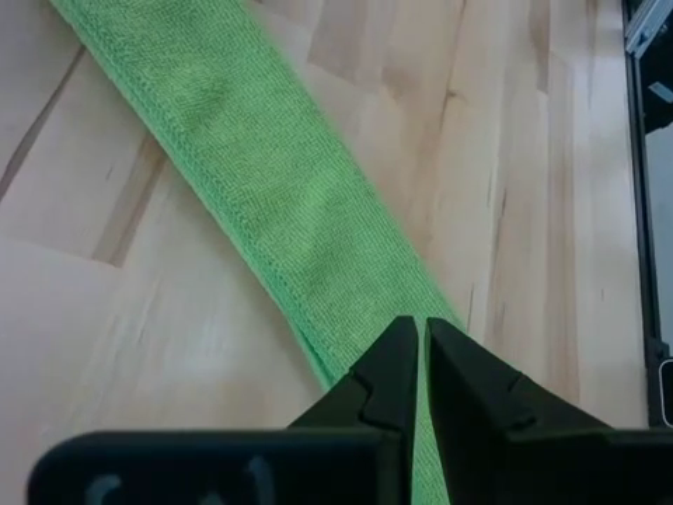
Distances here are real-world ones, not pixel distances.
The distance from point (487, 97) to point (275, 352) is 22 cm.
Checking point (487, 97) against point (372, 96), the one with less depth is point (372, 96).
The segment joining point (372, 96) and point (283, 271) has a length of 12 cm.
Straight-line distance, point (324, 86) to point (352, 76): 2 cm.
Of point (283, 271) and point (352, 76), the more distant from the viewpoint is point (352, 76).
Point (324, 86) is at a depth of 24 cm.
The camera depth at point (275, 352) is 19 cm.
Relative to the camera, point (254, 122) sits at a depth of 21 cm.
